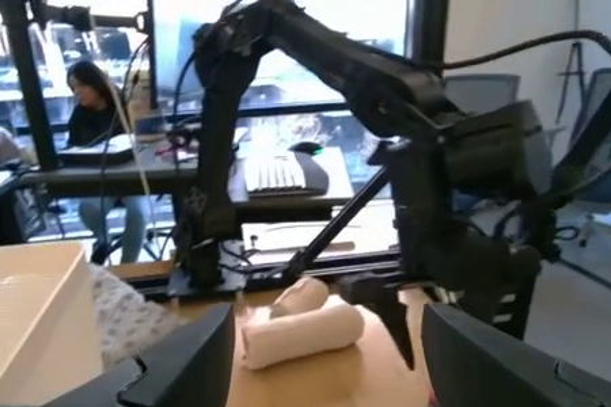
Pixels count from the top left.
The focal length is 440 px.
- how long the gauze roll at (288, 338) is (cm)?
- I make the gauze roll at (288, 338) about 16.0 cm.
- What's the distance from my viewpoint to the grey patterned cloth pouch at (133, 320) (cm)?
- Its depth is about 58.9 cm.
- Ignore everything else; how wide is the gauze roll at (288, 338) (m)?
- Close to 0.051 m.
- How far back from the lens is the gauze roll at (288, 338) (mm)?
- Around 550 mm.
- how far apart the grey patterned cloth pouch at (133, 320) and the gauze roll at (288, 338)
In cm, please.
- About 21.1 cm, straight-line.
